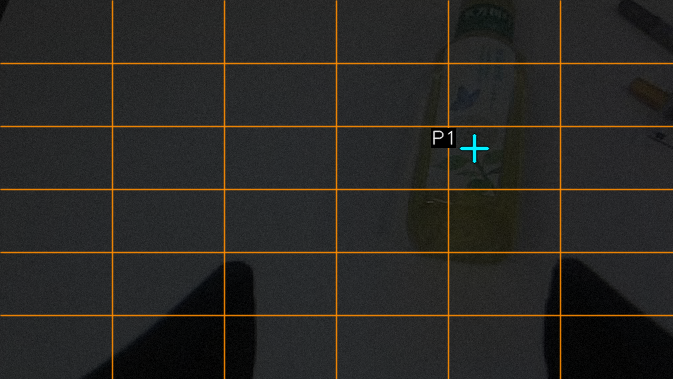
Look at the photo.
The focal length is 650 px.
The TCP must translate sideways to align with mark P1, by 4.4 centimeters right.
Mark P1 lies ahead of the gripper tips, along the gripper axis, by 23.2 centimeters.
